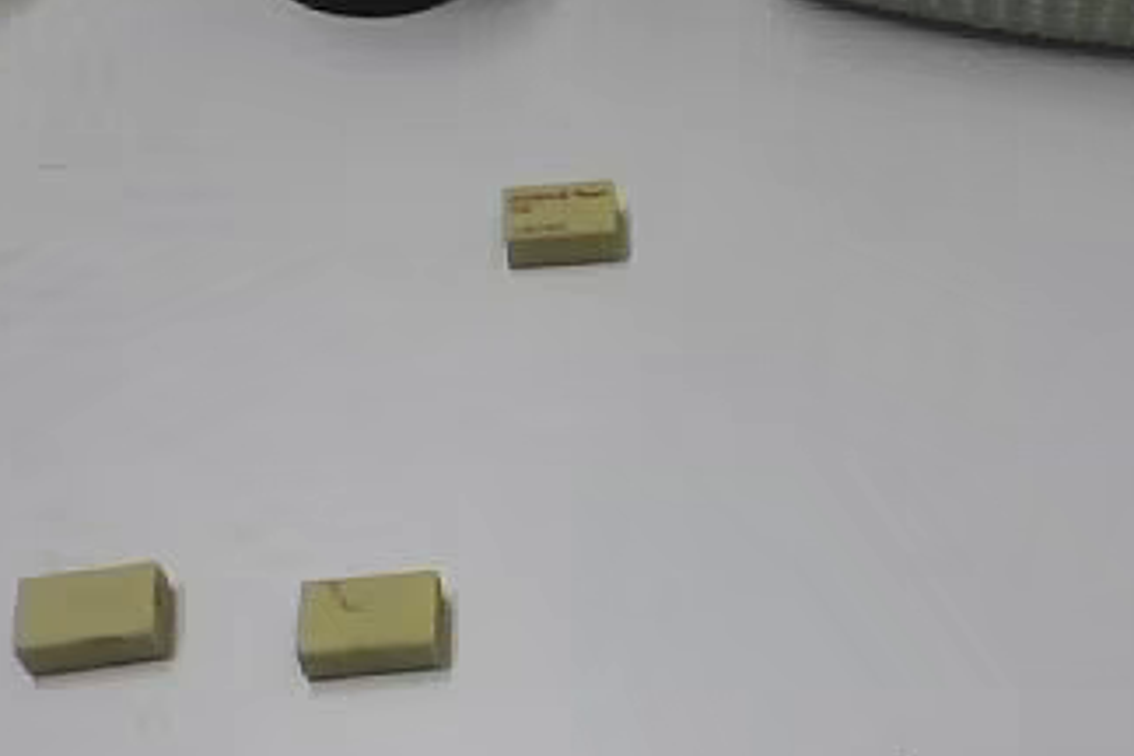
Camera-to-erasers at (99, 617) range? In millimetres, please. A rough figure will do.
384

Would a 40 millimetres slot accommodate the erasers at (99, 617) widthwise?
yes

